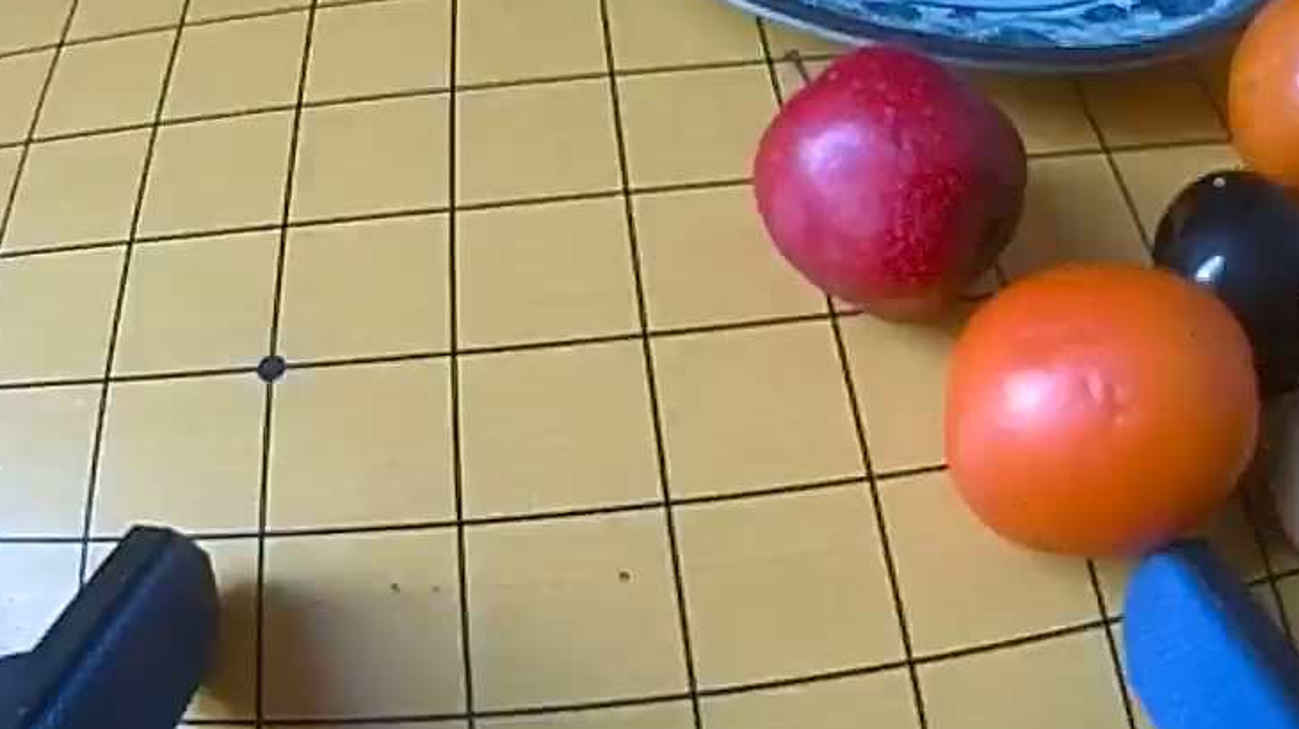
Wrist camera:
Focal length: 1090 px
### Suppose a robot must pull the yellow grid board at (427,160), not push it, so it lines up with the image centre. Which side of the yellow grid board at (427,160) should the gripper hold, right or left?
right

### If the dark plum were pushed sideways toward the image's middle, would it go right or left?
left

